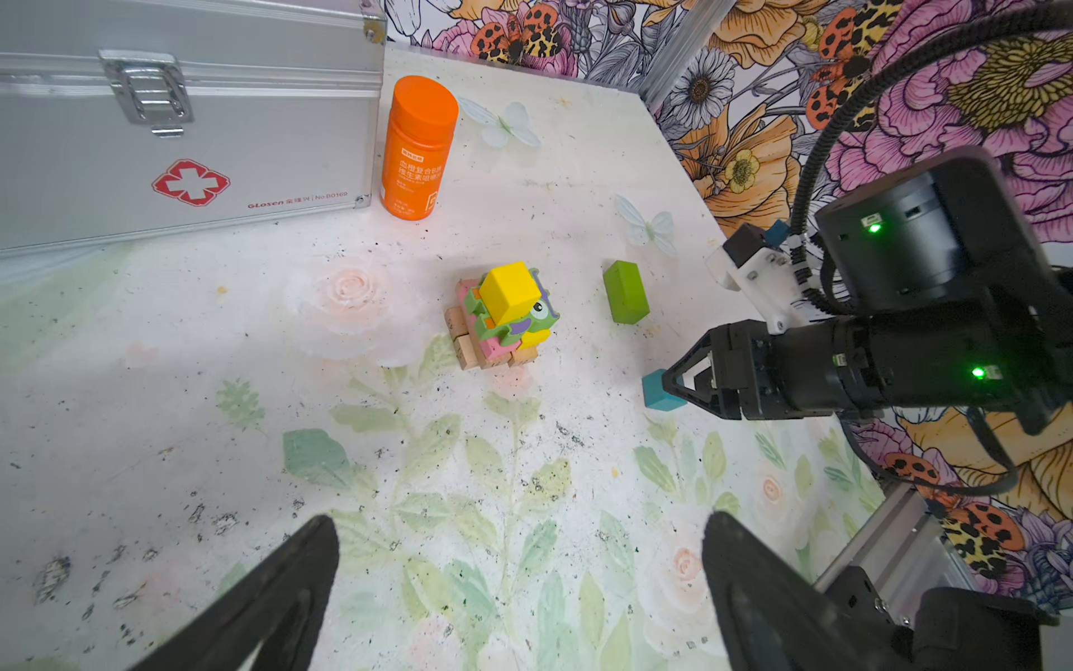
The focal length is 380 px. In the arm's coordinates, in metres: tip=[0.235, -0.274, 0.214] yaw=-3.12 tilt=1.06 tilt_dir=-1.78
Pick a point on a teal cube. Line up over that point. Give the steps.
Teal cube: pixel (657, 399)
Where the gripper would land: (401, 560)
Offset right in the image ≈ 0.227 m
Offset up in the image ≈ 0.131 m
Image right, in the arm's axes = (cos(yaw), sin(yaw)) = (cos(-3.12), sin(-3.12)) = (-1.000, -0.022)
Image up, in the arm's axes = (-sin(yaw), cos(yaw)) = (0.022, -1.000)
Move = offset right × image right + offset up × image up = 0.227 × (-1.000, -0.022) + 0.131 × (0.022, -1.000) = (-0.224, -0.136) m
Target = tip + move = (0.235, -0.274) + (-0.224, -0.136) = (0.011, -0.410) m
Length of the move = √((-0.224)² + (-0.136)²) = 0.262 m
Lined up to begin with (within 0.02 m)? 0.262 ≥ 0.02, so no
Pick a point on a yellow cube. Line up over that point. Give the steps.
Yellow cube: pixel (508, 289)
Where the gripper would land: (401, 560)
Offset right in the image ≈ 0.035 m
Offset up in the image ≈ 0.153 m
Image right, in the arm's axes = (cos(yaw), sin(yaw)) = (cos(-3.12), sin(-3.12)) = (-1.000, -0.022)
Image up, in the arm's axes = (-sin(yaw), cos(yaw)) = (0.022, -1.000)
Move = offset right × image right + offset up × image up = 0.035 × (-1.000, -0.022) + 0.153 × (0.022, -1.000) = (-0.032, -0.154) m
Target = tip + move = (0.235, -0.274) + (-0.032, -0.154) = (0.203, -0.428) m
Length of the move = √((-0.032)² + (-0.154)²) = 0.157 m
Lined up to begin with (within 0.02 m)? 0.157 ≥ 0.02, so no
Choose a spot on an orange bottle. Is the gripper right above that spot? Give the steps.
Orange bottle: pixel (422, 117)
Where the gripper would land: (401, 560)
Offset right in the image ≈ -0.043 m, after correcting for the viewing angle (in raw pixels, the point is right of the landing spot)
Offset up in the image ≈ 0.268 m
Image right, in the arm's axes = (cos(yaw), sin(yaw)) = (cos(-3.12), sin(-3.12)) = (-1.000, -0.022)
Image up, in the arm's axes = (-sin(yaw), cos(yaw)) = (0.022, -1.000)
Move = offset right × image right + offset up × image up = -0.043 × (-1.000, -0.022) + 0.268 × (0.022, -1.000) = (0.049, -0.267) m
Target = tip + move = (0.235, -0.274) + (0.049, -0.267) = (0.284, -0.541) m
Length of the move = √(0.049² + (-0.267)²) = 0.271 m
Lined up (within 0.02 m)? 0.271 ≥ 0.02, so no
